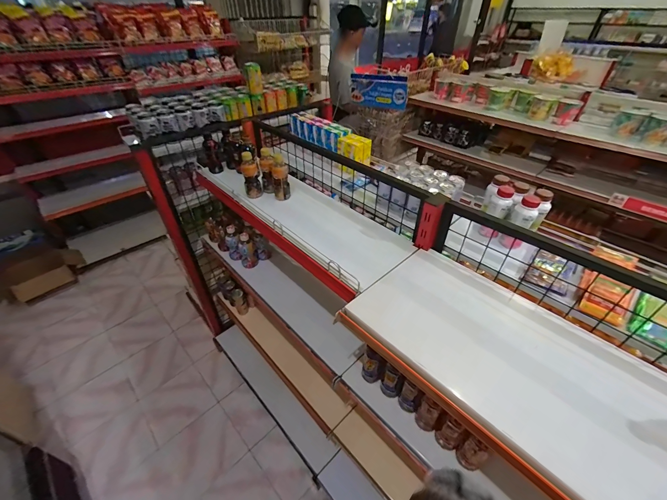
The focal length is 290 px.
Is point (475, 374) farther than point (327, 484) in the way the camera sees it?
No

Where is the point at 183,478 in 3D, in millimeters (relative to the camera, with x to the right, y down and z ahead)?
(-647, 989, 1253)

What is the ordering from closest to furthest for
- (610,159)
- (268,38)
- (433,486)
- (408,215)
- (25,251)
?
(433,486), (408,215), (610,159), (25,251), (268,38)

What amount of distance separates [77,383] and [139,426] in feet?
1.692

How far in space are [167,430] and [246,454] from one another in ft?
1.331

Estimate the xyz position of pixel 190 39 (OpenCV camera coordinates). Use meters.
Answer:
(-1.105, -1.627, 2.235)

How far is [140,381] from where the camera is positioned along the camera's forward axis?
5.199 ft

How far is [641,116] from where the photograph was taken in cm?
127.5

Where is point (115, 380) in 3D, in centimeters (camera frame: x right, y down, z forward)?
(-119.0, 71.6, 158.3)

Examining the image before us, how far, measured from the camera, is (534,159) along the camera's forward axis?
5.816 feet

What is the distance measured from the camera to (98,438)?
1358 millimetres

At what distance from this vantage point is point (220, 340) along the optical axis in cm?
163.1

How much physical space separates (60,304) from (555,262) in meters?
2.632

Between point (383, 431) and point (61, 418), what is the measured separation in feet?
5.227

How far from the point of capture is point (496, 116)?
1.749 meters

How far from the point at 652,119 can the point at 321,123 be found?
1.437m

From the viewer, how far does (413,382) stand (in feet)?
2.190

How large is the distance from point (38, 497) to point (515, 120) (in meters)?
2.855

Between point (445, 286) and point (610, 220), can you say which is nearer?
point (445, 286)

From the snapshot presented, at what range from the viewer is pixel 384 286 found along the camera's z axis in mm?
684

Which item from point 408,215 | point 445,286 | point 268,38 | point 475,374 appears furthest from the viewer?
point 268,38

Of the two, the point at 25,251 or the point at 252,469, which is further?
the point at 25,251

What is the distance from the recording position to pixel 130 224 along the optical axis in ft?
7.452
